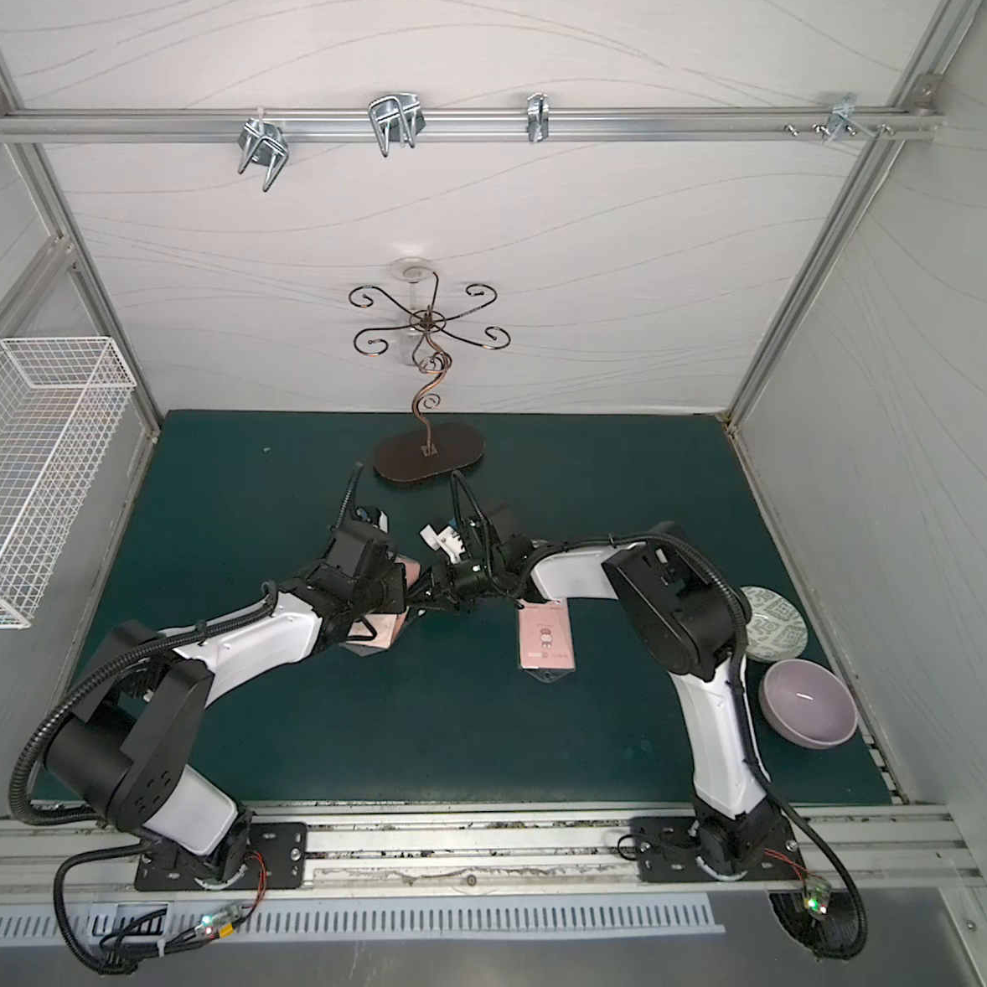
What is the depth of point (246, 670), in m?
0.55
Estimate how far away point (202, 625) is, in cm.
50.7
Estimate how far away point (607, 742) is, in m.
0.84
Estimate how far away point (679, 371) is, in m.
1.18
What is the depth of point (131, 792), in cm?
43.3
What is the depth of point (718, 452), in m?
1.21
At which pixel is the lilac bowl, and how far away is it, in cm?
(793, 699), 85.7 cm
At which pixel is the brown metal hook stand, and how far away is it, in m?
(420, 456), 1.159 m
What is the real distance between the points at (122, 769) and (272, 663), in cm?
17.0
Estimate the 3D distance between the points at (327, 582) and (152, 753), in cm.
30.0
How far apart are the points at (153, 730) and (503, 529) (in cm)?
51.4
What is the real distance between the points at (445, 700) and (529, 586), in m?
0.22
